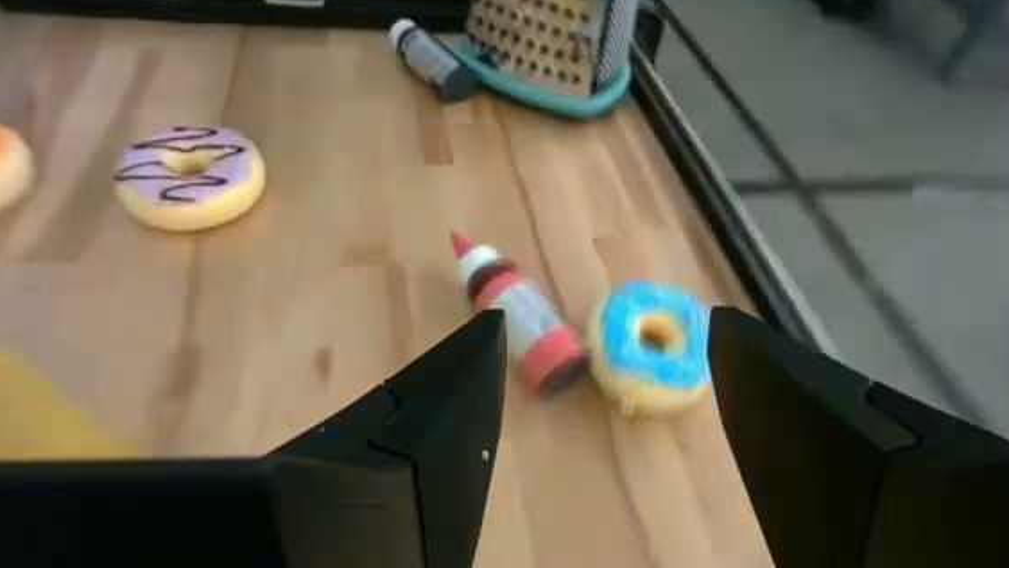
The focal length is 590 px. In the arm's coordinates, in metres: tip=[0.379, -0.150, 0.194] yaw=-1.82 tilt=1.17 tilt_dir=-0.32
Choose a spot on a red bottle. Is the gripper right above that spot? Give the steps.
Red bottle: pixel (545, 350)
Going straight down, the gripper lands: below the image
Gap right in the image ≈ 0.005 m
Gap up in the image ≈ 0.119 m
Image right, in the arm's axes = (cos(yaw), sin(yaw)) = (cos(-1.82), sin(-1.82)) = (-0.247, -0.969)
Image up, in the arm's axes = (-sin(yaw), cos(yaw)) = (0.969, -0.247)
Move = gap right * image right + gap up * image up = 0.005 * (-0.247, -0.969) + 0.119 * (0.969, -0.247) = (0.114, -0.034) m
New position = tip + move = (0.379, -0.150) + (0.114, -0.034) = (0.493, -0.184) m
Length of the move = sqrt(0.114^2 + (-0.034)^2) = 0.119 m
Lined up (within 0.02 m)? 0.119 >= 0.02, so no
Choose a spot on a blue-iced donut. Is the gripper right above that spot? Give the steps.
Blue-iced donut: pixel (649, 319)
Going straight down, the gripper lands: below the image
Gap right in the image ≈ 0.067 m
Gap up in the image ≈ 0.154 m
Image right, in the arm's axes = (cos(yaw), sin(yaw)) = (cos(-1.82), sin(-1.82)) = (-0.247, -0.969)
Image up, in the arm's axes = (-sin(yaw), cos(yaw)) = (0.969, -0.247)
Move = gap right * image right + gap up * image up = 0.067 * (-0.247, -0.969) + 0.154 * (0.969, -0.247) = (0.133, -0.103) m
New position = tip + move = (0.379, -0.150) + (0.133, -0.103) = (0.512, -0.253) m
Length of the move = sqrt(0.133^2 + (-0.103)^2) = 0.168 m
Lined up (within 0.02 m)? 0.168 >= 0.02, so no
